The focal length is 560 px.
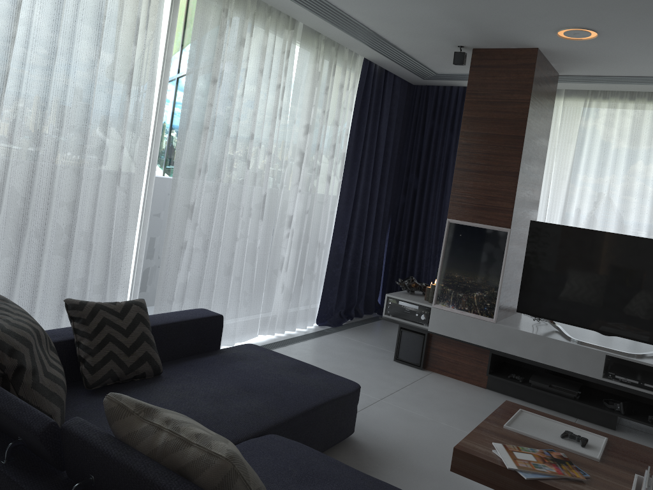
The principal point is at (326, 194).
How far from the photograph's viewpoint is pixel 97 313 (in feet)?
8.23

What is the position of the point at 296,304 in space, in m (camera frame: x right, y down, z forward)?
(-0.27, 0.96, 4.94)

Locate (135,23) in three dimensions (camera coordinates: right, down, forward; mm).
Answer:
(-1096, -983, 3232)

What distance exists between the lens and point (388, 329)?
18.3 ft

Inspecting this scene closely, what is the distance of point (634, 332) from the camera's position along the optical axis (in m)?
3.82

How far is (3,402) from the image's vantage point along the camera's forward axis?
1.60 m

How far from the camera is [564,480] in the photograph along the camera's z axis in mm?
2172

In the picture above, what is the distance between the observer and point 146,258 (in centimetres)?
379

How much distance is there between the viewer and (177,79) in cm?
381

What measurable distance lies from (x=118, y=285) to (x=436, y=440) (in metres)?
2.07

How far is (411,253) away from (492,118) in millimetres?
2185

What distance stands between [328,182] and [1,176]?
280cm

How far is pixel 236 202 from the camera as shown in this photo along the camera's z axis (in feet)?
13.5

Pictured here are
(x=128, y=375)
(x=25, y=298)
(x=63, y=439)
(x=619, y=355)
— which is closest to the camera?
(x=63, y=439)

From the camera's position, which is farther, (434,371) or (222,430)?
(434,371)

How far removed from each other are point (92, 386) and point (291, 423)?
2.82ft

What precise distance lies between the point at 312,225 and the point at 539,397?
2273mm

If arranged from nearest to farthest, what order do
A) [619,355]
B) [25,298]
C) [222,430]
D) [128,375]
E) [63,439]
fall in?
[63,439] < [222,430] < [128,375] < [25,298] < [619,355]

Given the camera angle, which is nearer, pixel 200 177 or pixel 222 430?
pixel 222 430

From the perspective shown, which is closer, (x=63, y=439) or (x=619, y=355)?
(x=63, y=439)

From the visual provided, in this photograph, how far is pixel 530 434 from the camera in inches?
99.9

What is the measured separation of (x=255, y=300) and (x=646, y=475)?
2.92 m

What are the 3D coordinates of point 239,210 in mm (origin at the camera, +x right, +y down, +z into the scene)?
(-637, 118, 4121)
